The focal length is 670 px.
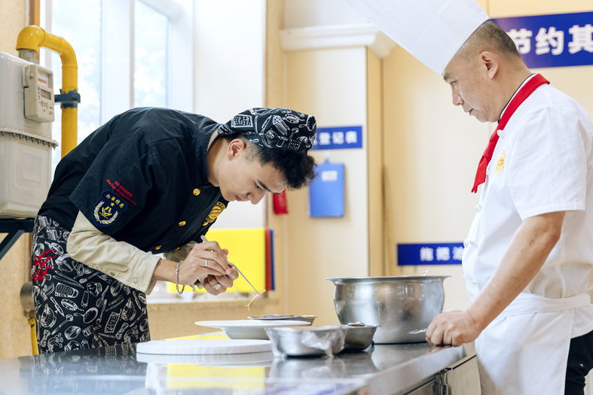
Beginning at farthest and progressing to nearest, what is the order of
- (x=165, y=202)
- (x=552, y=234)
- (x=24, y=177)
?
1. (x=24, y=177)
2. (x=165, y=202)
3. (x=552, y=234)

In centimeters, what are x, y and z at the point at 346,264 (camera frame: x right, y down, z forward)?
(31, 42, 419)

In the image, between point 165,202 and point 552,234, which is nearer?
point 552,234

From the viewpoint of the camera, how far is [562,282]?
1.35 meters

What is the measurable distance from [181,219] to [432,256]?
290 cm

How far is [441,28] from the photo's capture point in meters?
1.66

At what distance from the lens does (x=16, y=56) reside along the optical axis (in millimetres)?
2388

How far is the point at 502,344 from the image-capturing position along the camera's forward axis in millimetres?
1400

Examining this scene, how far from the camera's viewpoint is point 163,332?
335 cm

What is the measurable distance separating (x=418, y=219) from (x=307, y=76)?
1.19 metres

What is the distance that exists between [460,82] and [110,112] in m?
2.26

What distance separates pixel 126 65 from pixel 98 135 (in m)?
1.80

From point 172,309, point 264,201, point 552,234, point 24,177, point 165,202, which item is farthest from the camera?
point 264,201

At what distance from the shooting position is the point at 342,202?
13.8ft

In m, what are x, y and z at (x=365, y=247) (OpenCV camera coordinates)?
(0.43, 0.31, 4.16)

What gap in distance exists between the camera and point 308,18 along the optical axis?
14.6ft

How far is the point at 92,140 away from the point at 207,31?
103 inches

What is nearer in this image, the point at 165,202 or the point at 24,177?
the point at 165,202

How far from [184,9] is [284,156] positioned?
2837 millimetres

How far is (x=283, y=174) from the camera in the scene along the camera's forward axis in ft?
5.45

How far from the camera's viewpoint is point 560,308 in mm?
1366

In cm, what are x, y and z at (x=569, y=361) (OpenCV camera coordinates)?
(56, 34, 137)

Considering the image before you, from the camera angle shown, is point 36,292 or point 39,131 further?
point 39,131
